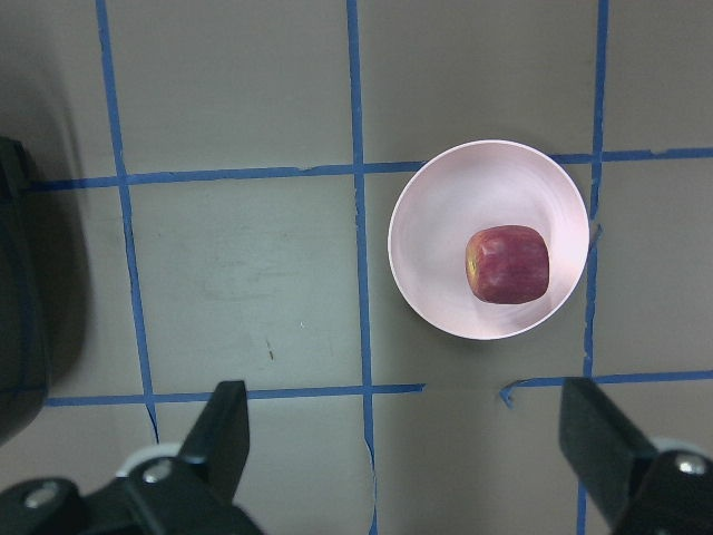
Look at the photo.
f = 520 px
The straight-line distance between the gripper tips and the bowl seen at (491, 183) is 396 millimetres.
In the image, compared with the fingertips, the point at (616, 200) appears higher.
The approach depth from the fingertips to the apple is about 308 millimetres.
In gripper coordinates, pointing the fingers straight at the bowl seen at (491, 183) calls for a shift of 106 millimetres right and 44 millimetres up.
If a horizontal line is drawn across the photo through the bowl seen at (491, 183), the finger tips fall below it.
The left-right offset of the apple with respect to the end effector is 106 millimetres right.
